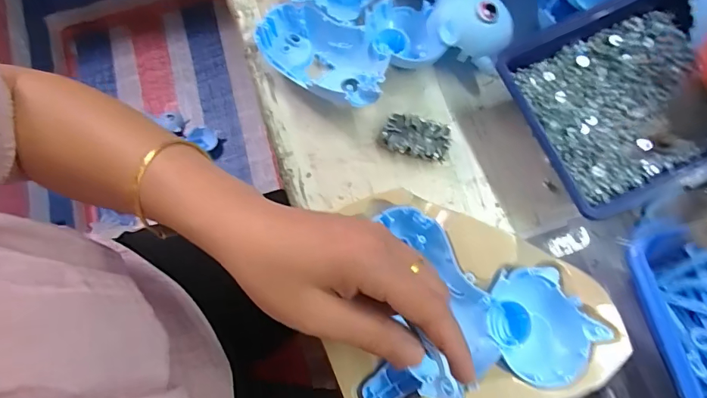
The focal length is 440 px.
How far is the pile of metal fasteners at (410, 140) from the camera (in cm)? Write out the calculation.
Endpoints: (381, 127), (450, 146)
Actual size ~ 5.8 cm
Apparent size = sqrt((450 - 381)**2 + (146 - 127)**2) = 72 px
Depth = focal length * actual size / apparent size = 440 * 5.8 / 72 = 35.4 cm
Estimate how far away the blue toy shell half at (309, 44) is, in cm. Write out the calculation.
Endpoints: (256, 26), (381, 92)
Actual size ~ 11.9 cm
Apparent size = sqrt((381 - 256)**2 + (92 - 26)**2) = 141 px
Depth = focal length * actual size / apparent size = 440 * 11.9 / 141 = 37.1 cm
